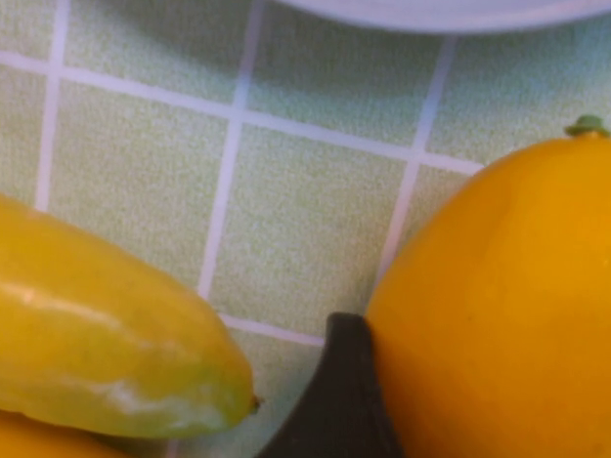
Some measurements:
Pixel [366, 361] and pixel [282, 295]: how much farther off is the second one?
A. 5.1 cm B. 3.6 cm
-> A.
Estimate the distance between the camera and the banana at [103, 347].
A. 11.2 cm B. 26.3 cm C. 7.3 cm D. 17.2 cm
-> A.
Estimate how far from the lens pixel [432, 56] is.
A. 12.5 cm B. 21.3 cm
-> A.
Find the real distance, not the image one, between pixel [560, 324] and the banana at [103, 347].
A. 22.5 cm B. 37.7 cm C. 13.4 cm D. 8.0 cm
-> D.
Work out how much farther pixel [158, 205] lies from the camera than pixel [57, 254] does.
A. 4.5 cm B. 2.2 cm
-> B.
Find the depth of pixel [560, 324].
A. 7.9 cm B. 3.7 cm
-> A.
